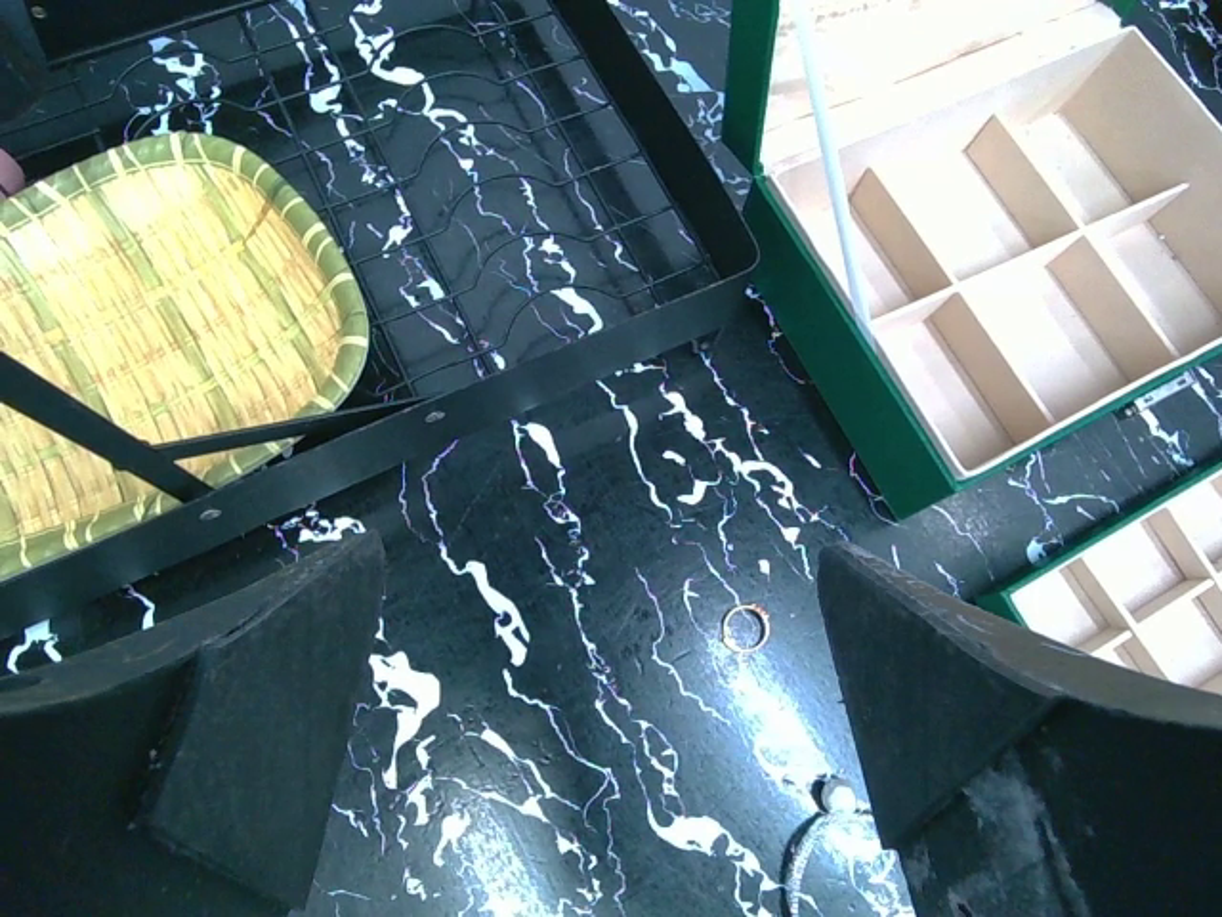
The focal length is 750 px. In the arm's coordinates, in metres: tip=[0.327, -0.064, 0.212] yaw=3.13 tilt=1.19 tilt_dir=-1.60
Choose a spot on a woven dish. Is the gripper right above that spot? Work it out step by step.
Woven dish: at (176, 287)
Spot straight below the gripper: (588, 649)
Offset right in the image ≈ -0.195 m
Offset up in the image ≈ 0.155 m
Image right, in the arm's axes = (cos(yaw), sin(yaw)) = (cos(3.13), sin(3.13)) = (-1.000, 0.012)
Image up, in the arm's axes = (-sin(yaw), cos(yaw)) = (-0.012, -1.000)
Move = offset right × image right + offset up × image up = -0.195 × (-1.000, 0.012) + 0.155 × (-0.012, -1.000) = (0.193, -0.157) m
Goal = tip + move = (0.327, -0.064) + (0.193, -0.157) = (0.520, -0.221) m
Distance to move = √(0.193² + (-0.157)²) = 0.249 m
Lined up (within 0.02 m)? 0.249 ≥ 0.02, so no
